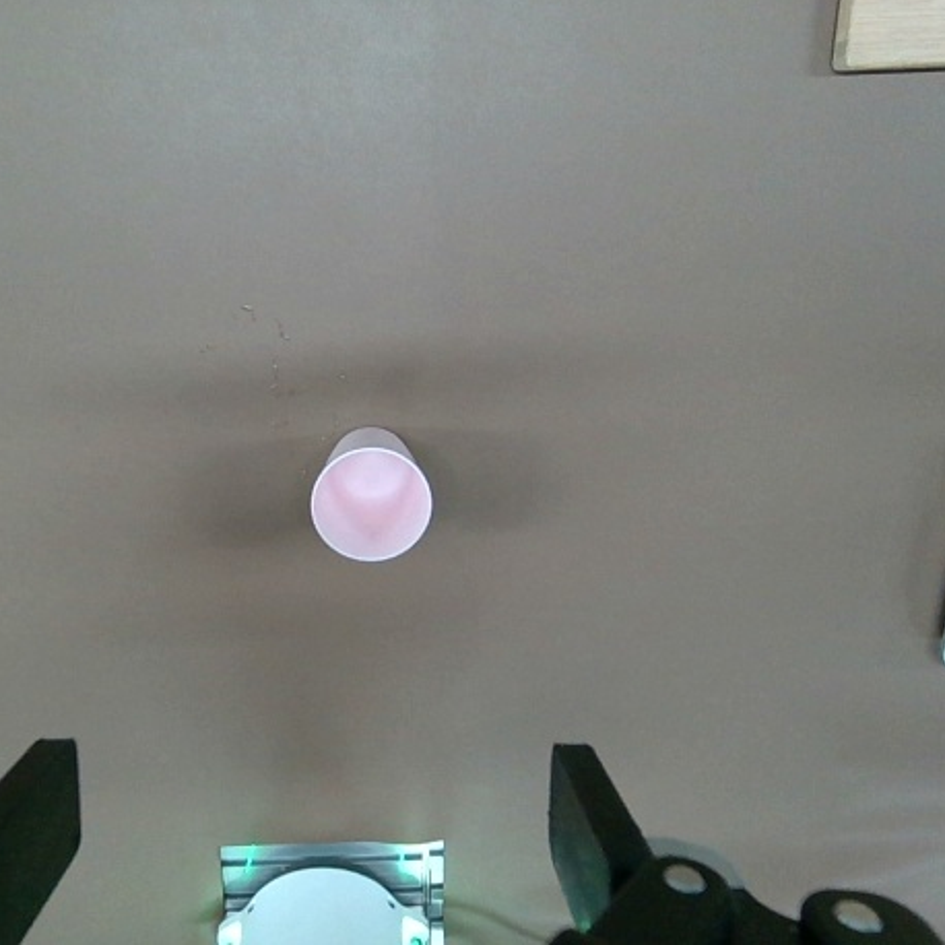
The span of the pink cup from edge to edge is 8 cm.
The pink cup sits 55 cm from the camera.
